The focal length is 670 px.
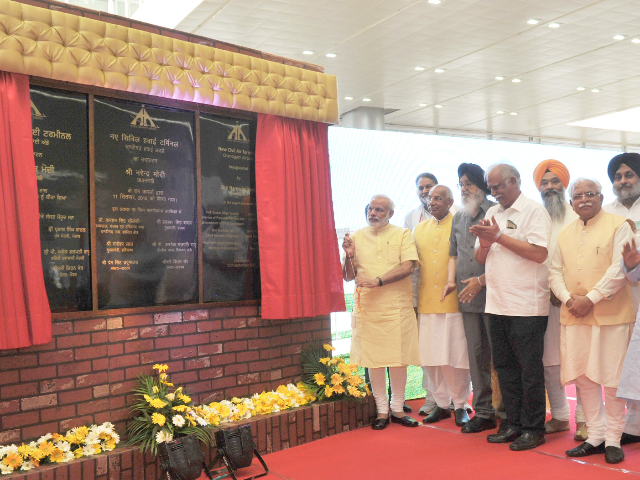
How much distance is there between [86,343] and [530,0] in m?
8.27

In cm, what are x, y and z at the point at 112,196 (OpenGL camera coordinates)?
(-118, 25, -397)

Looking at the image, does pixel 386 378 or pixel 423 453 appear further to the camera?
pixel 386 378

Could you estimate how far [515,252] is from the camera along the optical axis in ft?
12.9

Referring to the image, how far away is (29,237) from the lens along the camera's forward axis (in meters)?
3.53

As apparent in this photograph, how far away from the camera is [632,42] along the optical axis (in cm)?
1151

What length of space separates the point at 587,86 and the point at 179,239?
1271 cm

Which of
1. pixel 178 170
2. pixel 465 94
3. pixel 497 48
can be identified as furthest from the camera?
pixel 465 94

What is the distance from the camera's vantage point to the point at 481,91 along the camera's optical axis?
48.1 feet

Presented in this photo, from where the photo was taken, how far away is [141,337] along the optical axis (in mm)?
4039

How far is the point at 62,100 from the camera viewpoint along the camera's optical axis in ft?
12.5

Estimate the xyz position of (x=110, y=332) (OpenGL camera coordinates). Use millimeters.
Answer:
(-1180, -522, -3916)

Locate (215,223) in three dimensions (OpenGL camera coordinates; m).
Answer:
(-0.67, 0.10, -4.40)

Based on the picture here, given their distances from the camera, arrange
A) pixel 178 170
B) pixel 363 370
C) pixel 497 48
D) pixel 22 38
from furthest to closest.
1. pixel 497 48
2. pixel 363 370
3. pixel 178 170
4. pixel 22 38

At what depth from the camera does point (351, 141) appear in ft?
18.8

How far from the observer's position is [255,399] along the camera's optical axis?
4408 millimetres

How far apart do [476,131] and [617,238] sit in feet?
51.4

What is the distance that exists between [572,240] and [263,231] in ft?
6.43

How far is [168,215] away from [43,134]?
0.82m

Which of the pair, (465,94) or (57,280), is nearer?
(57,280)

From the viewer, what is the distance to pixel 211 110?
442 centimetres

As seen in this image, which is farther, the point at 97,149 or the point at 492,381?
the point at 492,381

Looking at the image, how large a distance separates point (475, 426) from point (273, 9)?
741cm
